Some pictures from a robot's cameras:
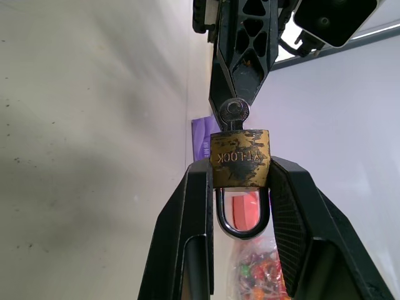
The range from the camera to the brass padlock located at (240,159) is 94 millimeters.
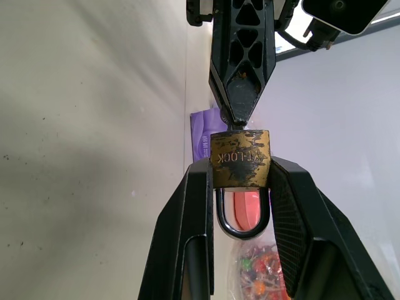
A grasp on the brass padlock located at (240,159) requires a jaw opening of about 24 millimeters.
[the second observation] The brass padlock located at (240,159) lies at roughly 95 millimeters from the camera.
